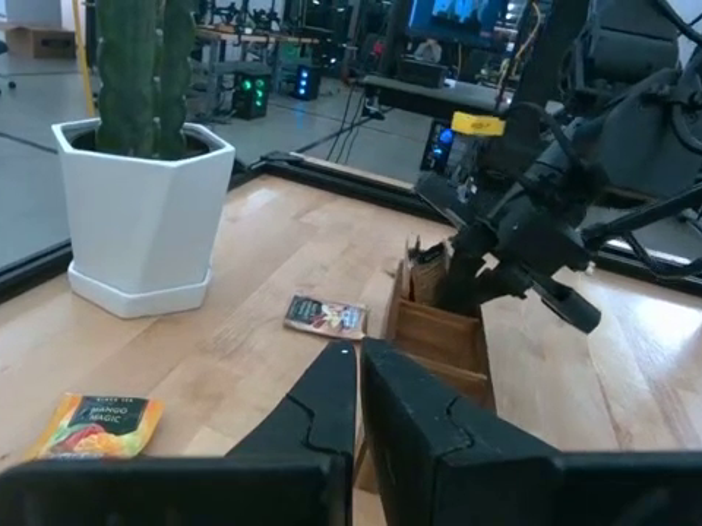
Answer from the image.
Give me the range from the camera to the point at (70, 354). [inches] Somewhere near 12.9in.
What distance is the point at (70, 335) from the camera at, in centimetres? About 34.4cm from the camera.
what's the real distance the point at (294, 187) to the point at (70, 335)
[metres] I get 0.473m.
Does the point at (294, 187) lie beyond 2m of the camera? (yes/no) no
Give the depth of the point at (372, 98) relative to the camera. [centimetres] Somewhere near 130.9cm.
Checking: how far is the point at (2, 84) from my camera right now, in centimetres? The depth is 386.4cm.
